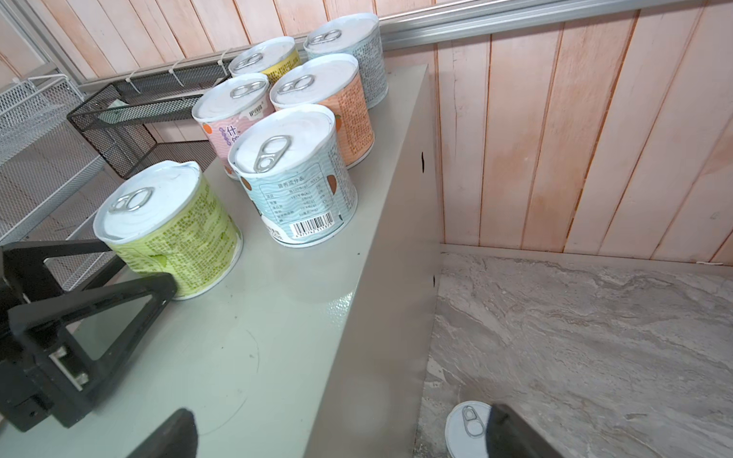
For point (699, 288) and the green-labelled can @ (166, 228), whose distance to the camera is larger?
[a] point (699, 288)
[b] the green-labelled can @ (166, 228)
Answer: [a]
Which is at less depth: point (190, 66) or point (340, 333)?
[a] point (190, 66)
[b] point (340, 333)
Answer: [b]
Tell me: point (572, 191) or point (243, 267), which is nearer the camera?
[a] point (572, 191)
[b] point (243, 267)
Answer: [b]
